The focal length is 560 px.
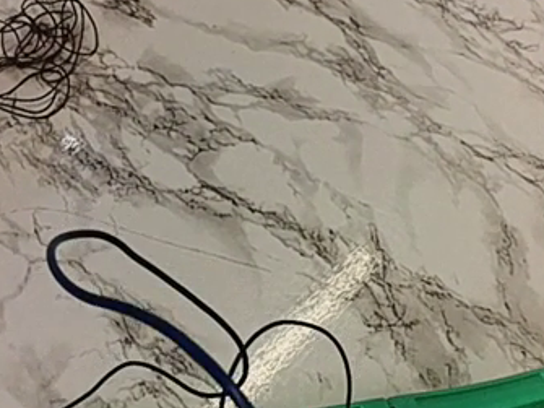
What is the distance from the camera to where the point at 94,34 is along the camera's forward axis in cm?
46.0

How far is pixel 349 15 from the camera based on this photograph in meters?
0.478

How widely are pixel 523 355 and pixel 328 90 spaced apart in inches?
9.90

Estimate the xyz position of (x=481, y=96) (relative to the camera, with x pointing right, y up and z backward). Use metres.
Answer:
(0.177, 0.090, -0.446)

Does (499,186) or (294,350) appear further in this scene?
(499,186)

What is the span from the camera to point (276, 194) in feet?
1.316

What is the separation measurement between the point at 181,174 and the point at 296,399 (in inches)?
6.99

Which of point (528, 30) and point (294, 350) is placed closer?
point (294, 350)

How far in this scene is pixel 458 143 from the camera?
42.4 cm

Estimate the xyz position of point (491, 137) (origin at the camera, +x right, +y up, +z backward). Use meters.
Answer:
(0.177, 0.054, -0.428)

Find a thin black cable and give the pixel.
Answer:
[297,322]

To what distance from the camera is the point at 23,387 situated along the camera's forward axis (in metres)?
0.335

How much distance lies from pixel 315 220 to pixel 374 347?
0.320 ft

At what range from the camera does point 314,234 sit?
38.9cm

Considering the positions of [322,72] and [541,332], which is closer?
[541,332]

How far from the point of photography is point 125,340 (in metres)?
0.352

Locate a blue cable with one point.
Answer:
(182, 340)

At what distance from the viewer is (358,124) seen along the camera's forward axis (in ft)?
1.405

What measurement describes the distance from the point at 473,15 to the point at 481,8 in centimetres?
1.5
